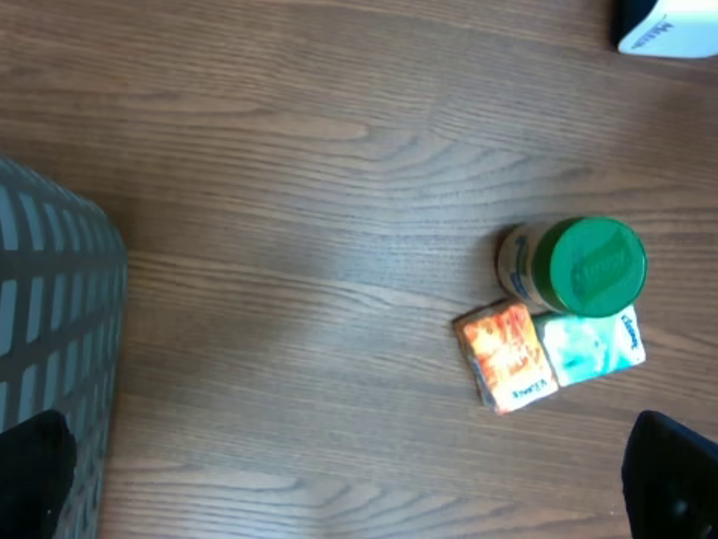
I'd like the distance from the camera to the green-lidded jar located at [572, 261]. Use m. Reply in plain English. Answer: Roughly 0.309 meters from the viewpoint.
What is the true length of the green-lidded jar located at [572, 261], not its size in pixels, in m? Reply in plain English. Answer: It measures roughly 0.098 meters.
In this image, is the green-lidded jar located at [572, 261] narrower than 0.035 meters? Answer: No
